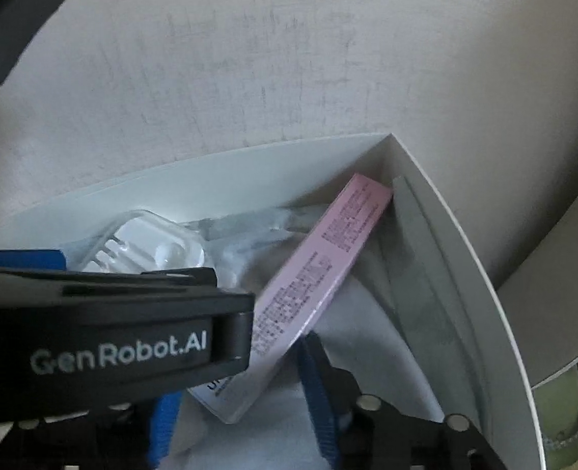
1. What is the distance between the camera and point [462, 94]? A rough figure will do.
14 centimetres
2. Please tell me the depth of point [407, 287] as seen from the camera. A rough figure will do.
15 centimetres
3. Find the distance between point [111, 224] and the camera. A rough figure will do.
17 centimetres
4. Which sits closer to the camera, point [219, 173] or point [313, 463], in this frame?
point [313, 463]
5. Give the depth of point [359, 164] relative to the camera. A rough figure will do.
17 centimetres
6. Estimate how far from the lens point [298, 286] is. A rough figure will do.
14 centimetres
